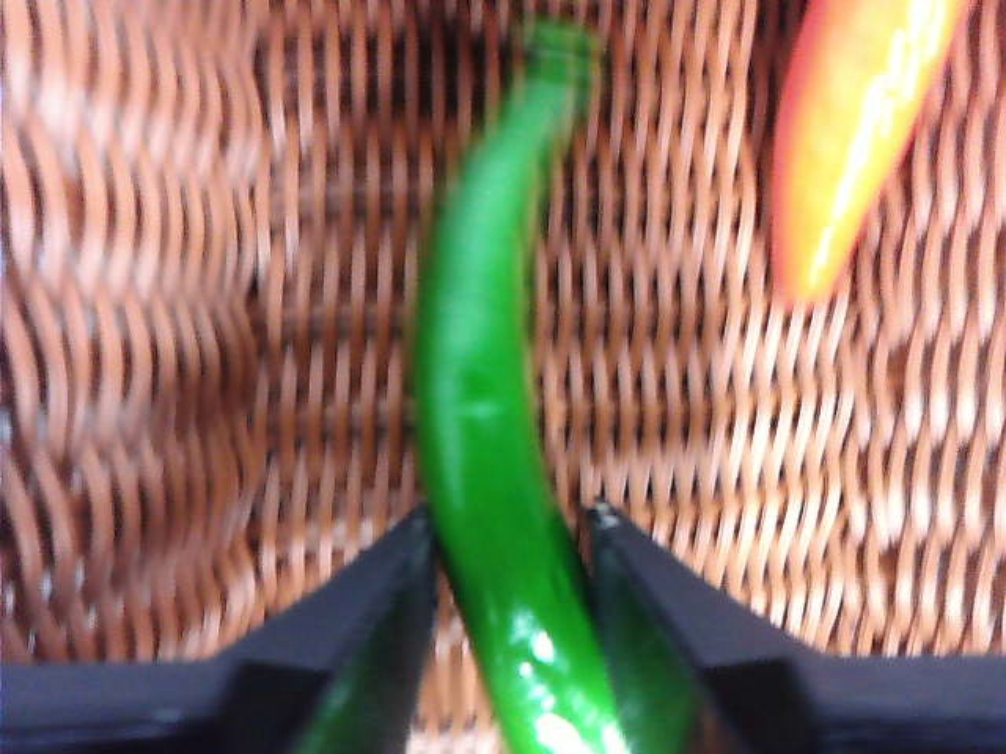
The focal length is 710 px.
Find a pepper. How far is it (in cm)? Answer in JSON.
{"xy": [868, 55], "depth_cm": 13.1}
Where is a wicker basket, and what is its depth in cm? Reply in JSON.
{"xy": [225, 168], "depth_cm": 13.6}
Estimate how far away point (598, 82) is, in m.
0.152
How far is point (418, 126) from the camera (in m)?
0.147
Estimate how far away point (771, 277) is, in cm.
15.9
